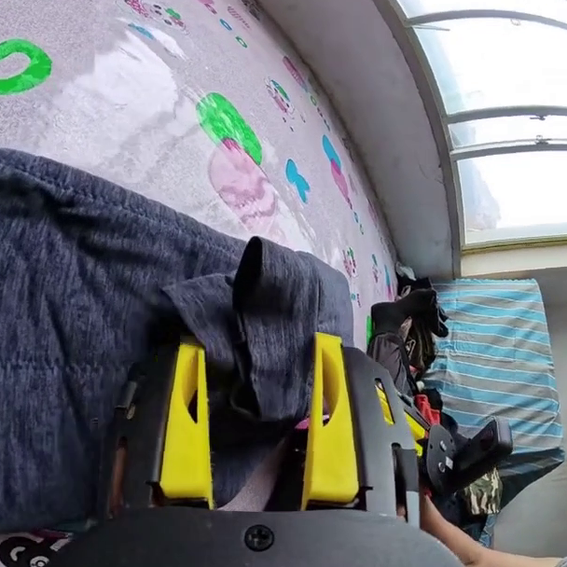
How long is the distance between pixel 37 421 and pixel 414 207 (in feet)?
5.71

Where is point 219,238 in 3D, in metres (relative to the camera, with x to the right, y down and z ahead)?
(-0.053, -0.040, 0.221)

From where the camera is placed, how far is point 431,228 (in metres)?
1.54

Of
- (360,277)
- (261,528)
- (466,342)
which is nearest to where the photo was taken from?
(261,528)

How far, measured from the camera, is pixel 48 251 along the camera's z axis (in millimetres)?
106

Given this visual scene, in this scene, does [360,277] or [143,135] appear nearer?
[143,135]

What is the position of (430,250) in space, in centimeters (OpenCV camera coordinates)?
(100.1, -26.1, 167.9)

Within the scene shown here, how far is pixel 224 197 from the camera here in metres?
0.32

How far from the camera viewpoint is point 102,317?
4.99 inches

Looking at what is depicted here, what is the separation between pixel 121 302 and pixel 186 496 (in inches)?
4.93

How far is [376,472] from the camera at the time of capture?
5.9cm

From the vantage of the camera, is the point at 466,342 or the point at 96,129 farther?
the point at 466,342

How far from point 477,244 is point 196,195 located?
2.24m

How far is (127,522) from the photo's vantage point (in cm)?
3.4

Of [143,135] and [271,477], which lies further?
[271,477]

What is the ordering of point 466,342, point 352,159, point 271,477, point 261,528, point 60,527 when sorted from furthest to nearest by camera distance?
point 466,342
point 352,159
point 271,477
point 60,527
point 261,528

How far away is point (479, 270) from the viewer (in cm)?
175.3

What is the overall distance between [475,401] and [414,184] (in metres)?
1.25

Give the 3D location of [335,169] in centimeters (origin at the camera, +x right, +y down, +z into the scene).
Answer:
(16.9, -37.0, 82.0)

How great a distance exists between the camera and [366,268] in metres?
0.91

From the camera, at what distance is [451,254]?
1.64 metres

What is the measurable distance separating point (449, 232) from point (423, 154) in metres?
0.56

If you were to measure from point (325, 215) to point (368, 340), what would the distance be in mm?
395
